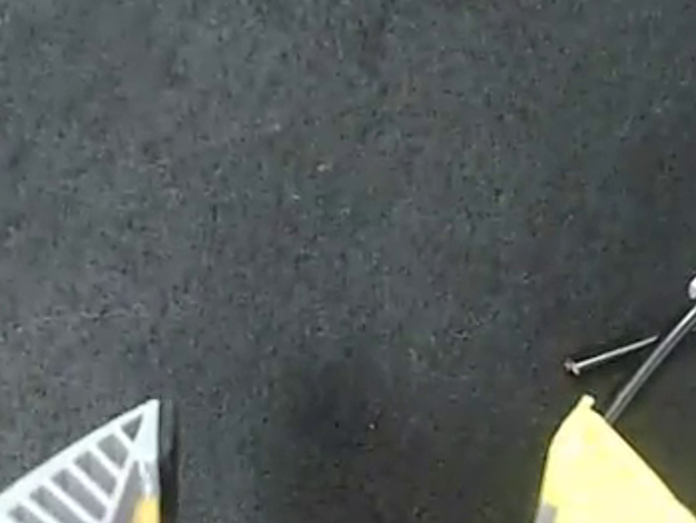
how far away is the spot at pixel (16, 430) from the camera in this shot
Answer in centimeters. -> 15.5 cm
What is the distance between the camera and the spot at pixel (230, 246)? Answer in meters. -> 0.163 m
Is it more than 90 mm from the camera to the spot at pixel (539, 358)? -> Yep
